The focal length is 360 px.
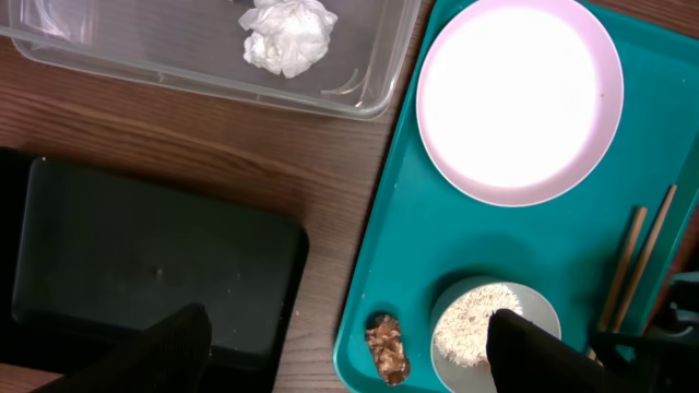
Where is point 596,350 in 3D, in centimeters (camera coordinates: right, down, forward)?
(24.8, 15.4, 35.2)

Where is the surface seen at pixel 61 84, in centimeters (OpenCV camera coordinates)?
(-25.3, -9.9, 30.8)

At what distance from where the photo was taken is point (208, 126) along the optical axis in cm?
32.1

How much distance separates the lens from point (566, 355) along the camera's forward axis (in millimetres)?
67

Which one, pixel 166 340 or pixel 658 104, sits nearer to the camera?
pixel 166 340

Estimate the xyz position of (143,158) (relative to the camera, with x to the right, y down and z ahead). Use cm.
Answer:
(-18.9, -3.6, 32.2)

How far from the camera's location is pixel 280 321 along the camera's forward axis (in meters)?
0.354

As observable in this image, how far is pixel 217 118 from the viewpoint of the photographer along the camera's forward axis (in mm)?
320

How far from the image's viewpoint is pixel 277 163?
0.330 m

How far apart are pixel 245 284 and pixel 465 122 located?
0.260 metres

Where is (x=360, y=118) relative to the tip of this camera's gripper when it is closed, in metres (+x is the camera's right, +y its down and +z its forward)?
(0.011, -0.106, 0.228)

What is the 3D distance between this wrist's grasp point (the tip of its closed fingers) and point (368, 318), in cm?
27.9

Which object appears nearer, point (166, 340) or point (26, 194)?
point (166, 340)

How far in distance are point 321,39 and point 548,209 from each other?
0.875 feet

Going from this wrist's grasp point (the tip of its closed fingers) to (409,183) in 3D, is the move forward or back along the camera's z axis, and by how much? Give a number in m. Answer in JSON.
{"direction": "forward", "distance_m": 0.242}

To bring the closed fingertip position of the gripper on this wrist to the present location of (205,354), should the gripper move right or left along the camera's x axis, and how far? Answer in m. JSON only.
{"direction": "left", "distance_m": 0.038}

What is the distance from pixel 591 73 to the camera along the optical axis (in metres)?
0.323

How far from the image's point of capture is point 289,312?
353mm

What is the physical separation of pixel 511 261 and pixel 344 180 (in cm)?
18.7

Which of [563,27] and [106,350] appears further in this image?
[106,350]

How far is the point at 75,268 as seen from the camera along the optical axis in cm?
33.3

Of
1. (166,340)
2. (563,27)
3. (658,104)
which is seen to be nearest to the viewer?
(166,340)

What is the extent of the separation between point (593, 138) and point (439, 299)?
21.1cm

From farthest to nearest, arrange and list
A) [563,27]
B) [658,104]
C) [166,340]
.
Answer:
[658,104] > [563,27] > [166,340]

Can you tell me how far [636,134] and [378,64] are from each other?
0.260 meters

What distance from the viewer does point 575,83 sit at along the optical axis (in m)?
0.327

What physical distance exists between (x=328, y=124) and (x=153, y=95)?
0.157 m
